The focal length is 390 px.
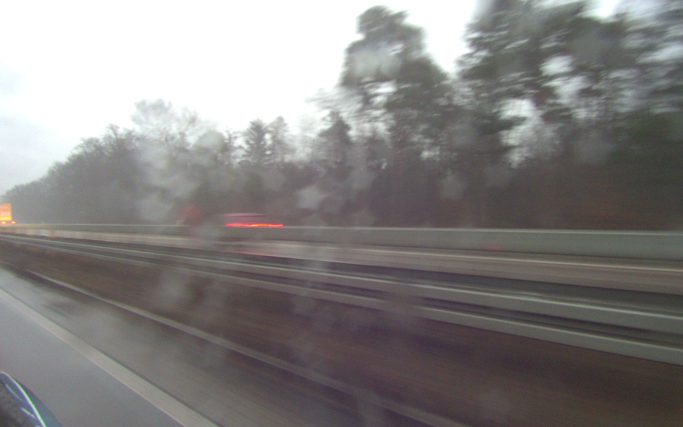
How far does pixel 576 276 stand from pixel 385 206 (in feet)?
5.97

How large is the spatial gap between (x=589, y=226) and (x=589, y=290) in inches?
30.3

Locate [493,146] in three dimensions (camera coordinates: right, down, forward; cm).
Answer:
(1795, -768, 4580)

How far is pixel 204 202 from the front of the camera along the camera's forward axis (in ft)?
166

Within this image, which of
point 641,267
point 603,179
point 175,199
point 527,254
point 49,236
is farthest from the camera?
point 175,199

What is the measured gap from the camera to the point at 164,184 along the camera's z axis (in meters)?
70.2

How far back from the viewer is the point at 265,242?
210 inches

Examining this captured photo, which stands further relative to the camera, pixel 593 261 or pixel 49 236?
pixel 49 236

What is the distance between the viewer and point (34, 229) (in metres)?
14.7

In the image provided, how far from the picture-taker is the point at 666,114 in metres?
20.7

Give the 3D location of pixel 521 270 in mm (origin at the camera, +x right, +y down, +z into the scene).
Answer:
(1551, 479, 3349)

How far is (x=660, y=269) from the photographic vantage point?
266cm

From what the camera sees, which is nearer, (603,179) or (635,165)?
(635,165)

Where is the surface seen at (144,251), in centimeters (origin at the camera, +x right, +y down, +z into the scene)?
(-405, 77, 786)

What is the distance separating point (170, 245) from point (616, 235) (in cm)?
676

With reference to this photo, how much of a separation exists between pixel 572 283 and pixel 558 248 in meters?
0.70

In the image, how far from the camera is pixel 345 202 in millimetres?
4303

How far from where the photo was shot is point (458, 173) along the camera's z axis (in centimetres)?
3125

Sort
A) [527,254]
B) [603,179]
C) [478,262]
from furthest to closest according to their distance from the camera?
1. [603,179]
2. [478,262]
3. [527,254]

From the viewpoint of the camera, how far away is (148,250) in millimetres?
8320

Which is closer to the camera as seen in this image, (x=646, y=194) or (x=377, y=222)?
(x=377, y=222)

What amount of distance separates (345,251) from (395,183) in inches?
1245

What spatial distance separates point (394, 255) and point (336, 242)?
819 millimetres
